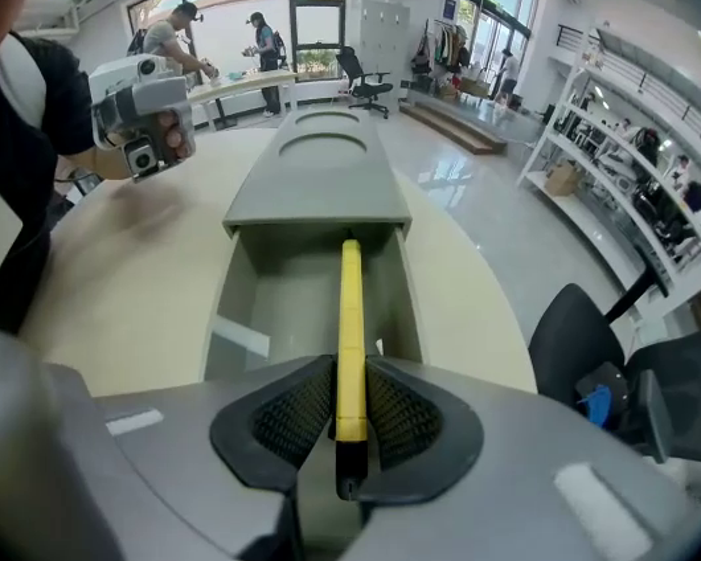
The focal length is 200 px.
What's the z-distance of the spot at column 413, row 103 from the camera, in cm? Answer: 271.9 centimetres
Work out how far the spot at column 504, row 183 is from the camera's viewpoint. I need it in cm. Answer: 175.1 centimetres
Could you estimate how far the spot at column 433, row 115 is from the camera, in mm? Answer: 2398 millimetres
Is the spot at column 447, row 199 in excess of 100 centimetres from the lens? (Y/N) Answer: Y
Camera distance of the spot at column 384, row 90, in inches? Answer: 83.0 inches
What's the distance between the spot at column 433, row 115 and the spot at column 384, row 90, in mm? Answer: 884 millimetres
